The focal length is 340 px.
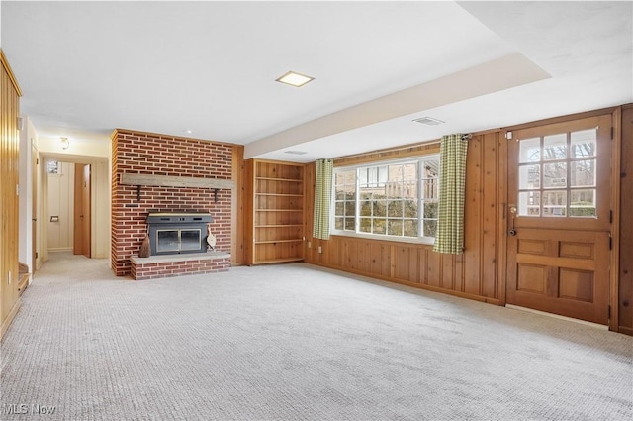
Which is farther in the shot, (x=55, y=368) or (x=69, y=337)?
(x=69, y=337)

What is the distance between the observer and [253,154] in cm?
661

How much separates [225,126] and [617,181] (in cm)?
493

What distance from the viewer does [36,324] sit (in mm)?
3252

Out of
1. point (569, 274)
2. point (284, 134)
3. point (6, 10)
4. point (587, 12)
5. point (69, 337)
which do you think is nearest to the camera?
point (587, 12)

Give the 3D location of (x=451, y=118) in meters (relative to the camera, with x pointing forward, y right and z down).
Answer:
(3.82, 1.50, -1.02)

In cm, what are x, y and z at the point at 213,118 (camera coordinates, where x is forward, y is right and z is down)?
(494, -148, -132)

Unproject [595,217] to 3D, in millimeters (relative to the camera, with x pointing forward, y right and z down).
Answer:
(3500, 2842, 70)

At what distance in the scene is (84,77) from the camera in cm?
345

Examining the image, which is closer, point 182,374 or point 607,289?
point 182,374

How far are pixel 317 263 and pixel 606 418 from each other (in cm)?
550

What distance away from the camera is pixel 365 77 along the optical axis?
11.1 ft

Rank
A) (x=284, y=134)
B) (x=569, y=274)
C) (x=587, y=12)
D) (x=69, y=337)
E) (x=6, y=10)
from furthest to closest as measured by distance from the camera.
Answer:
(x=284, y=134) > (x=569, y=274) > (x=69, y=337) > (x=6, y=10) > (x=587, y=12)

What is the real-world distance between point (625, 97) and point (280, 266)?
18.3 feet

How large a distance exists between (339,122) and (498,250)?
2.58 m

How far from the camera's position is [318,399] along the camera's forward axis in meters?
2.06

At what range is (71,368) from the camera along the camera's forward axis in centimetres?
238

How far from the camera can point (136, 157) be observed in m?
5.81

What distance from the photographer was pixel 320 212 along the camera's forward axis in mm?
6930

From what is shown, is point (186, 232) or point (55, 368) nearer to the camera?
point (55, 368)

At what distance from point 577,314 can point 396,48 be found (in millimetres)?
3292

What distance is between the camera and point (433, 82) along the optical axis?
11.1ft

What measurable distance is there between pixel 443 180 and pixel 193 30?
11.8 feet
